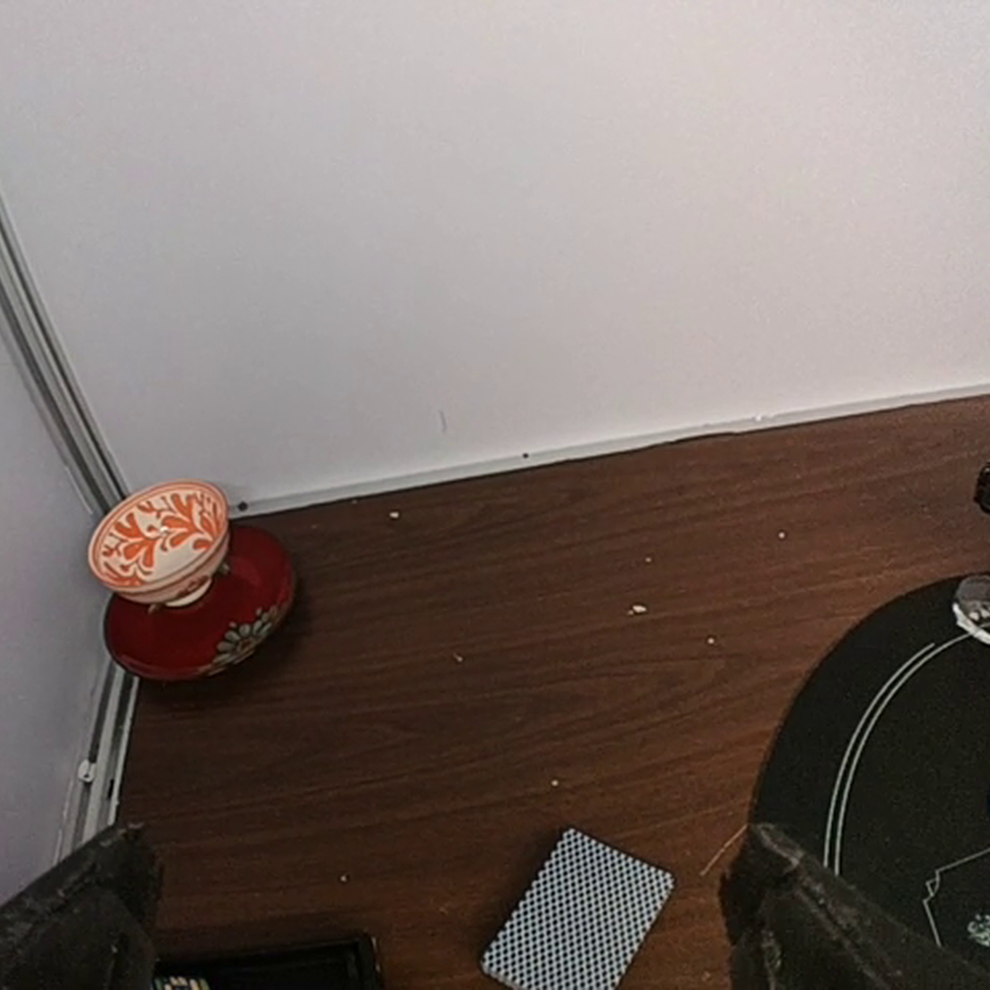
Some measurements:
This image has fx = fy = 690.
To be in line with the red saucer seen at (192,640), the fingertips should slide 183 mm to the left.
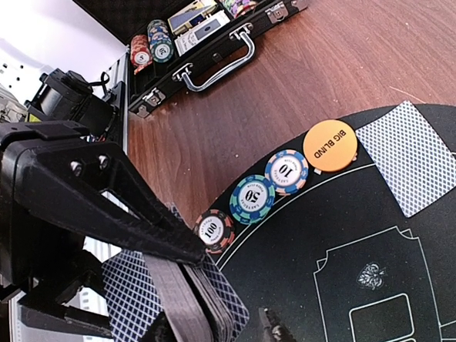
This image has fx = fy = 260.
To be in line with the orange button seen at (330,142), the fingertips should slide 98 mm to the right.
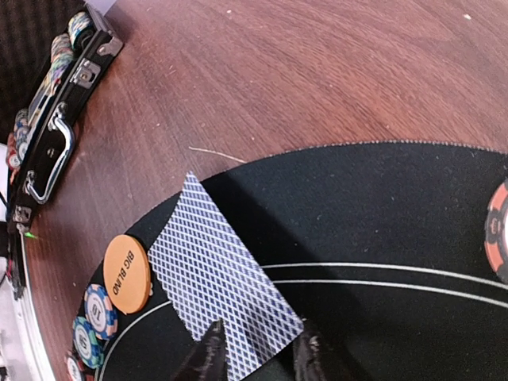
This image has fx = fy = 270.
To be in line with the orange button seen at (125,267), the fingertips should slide 81 mm to the left.
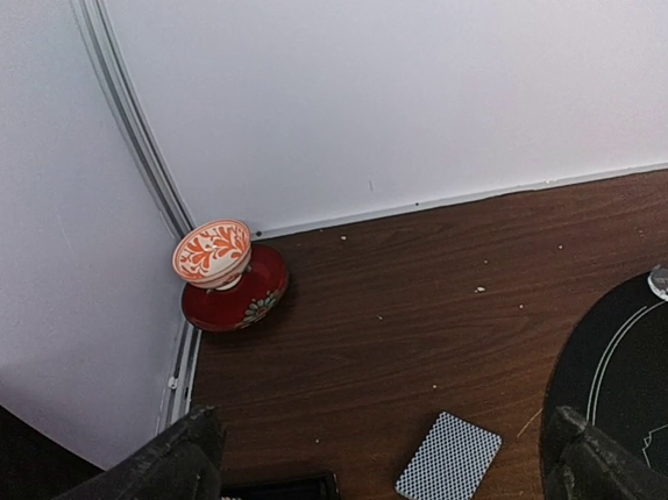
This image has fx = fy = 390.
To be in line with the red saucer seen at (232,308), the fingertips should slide 198 mm to the left.
